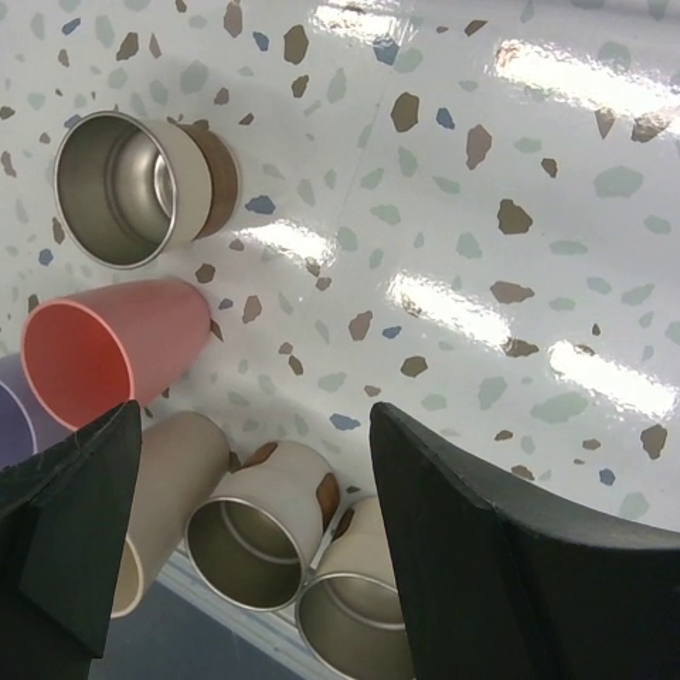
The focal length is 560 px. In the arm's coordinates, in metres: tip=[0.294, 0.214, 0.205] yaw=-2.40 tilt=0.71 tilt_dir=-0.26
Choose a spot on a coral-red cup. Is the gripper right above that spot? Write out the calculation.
Coral-red cup: at (101, 347)
Going straight down, the gripper lands at: (400, 290)
Offset right in the image ≈ -0.174 m
Offset up in the image ≈ -0.041 m
Image right, in the arm's axes = (cos(yaw), sin(yaw)) = (cos(-2.40), sin(-2.40)) = (-0.737, -0.675)
Image up, in the arm's axes = (-sin(yaw), cos(yaw)) = (0.675, -0.737)
Move = offset right * image right + offset up * image up = -0.174 * (-0.737, -0.675) + (-0.041) * (0.675, -0.737) = (0.101, 0.148) m
Target = tip + move = (0.294, 0.214) + (0.101, 0.148) = (0.395, 0.362) m
Length of the move = sqrt(0.101^2 + 0.148^2) = 0.179 m
Lined up (within 0.02 m)? 0.179 >= 0.02, so no
